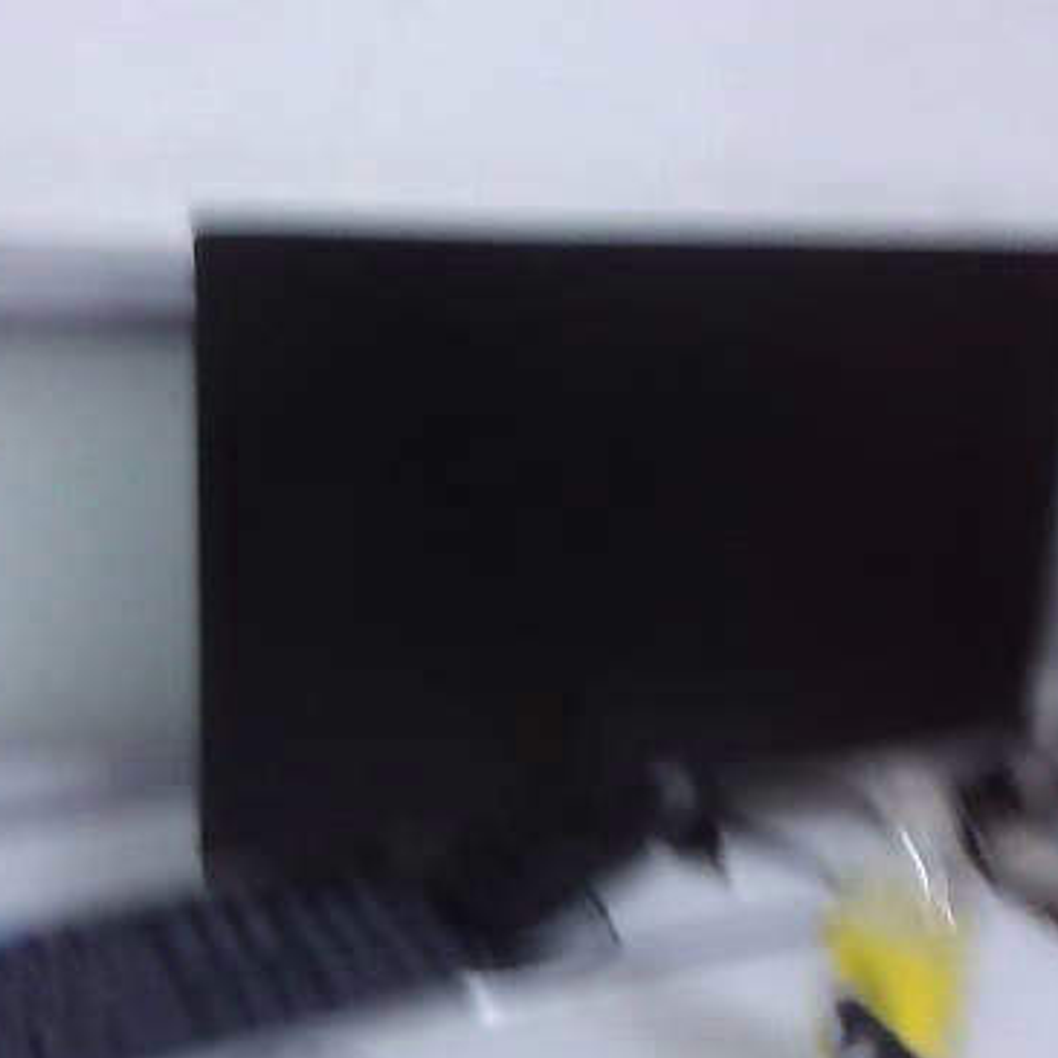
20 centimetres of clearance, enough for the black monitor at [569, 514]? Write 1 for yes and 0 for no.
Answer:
0
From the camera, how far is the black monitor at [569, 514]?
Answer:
66.9 centimetres.
